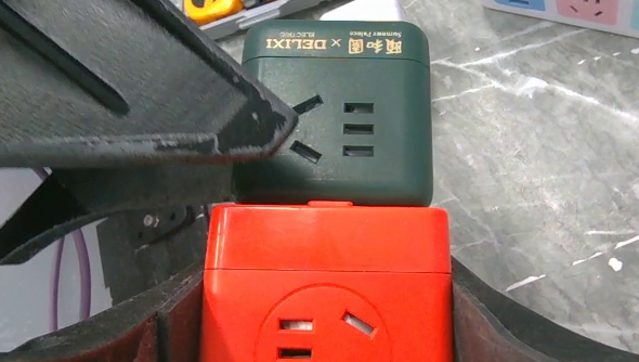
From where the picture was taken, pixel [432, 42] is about 0.339 m away.
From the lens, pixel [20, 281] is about 0.509 m away.
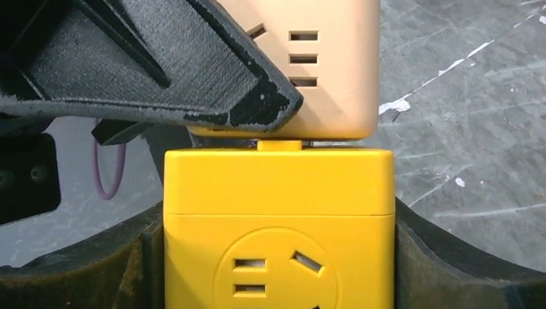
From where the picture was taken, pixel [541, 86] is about 0.277 m away.
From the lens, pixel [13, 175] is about 0.190 m away.
